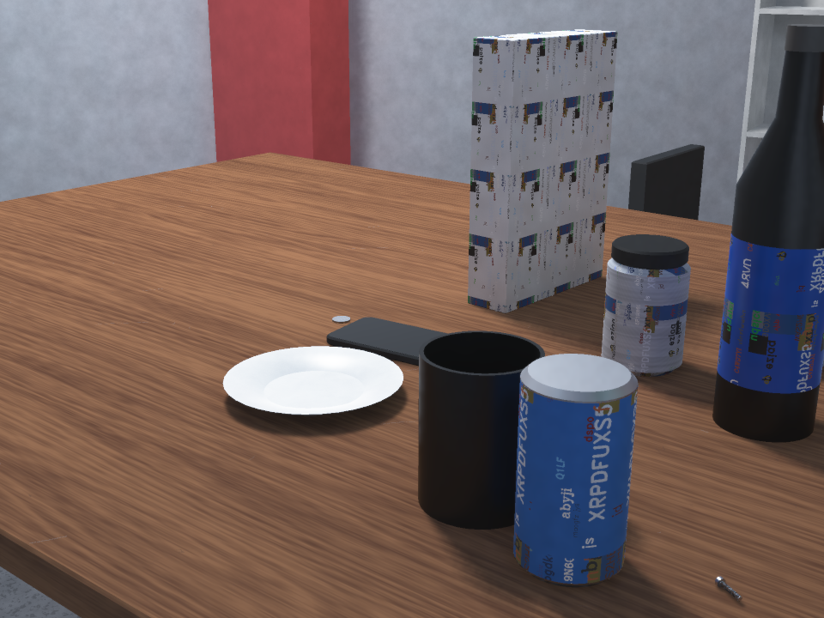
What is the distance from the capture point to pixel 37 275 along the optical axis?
1192 mm

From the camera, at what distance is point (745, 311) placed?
0.768 metres

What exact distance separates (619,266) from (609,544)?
1.145 feet

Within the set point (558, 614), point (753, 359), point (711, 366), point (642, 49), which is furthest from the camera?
point (642, 49)

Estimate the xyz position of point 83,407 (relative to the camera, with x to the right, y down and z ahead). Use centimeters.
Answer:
(-26.5, 7.9, 84.2)

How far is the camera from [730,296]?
0.782 m

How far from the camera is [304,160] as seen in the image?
189.4 cm

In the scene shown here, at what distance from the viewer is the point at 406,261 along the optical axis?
125.6 cm

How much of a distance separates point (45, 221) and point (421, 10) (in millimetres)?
2351

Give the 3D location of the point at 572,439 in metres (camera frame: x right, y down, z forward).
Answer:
(0.088, 0.071, 0.568)

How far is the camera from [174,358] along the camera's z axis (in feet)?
3.105

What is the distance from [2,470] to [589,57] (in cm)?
69.5

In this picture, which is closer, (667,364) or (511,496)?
(511,496)

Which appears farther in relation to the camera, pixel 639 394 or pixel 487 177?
pixel 487 177

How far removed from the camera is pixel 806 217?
73.0cm

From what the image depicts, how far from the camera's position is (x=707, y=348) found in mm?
975

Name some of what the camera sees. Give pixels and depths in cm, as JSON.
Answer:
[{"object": "can", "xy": [573, 468], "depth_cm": 57.4}, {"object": "box", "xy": [538, 164], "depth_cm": 105.6}]

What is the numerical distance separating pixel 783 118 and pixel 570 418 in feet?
1.032
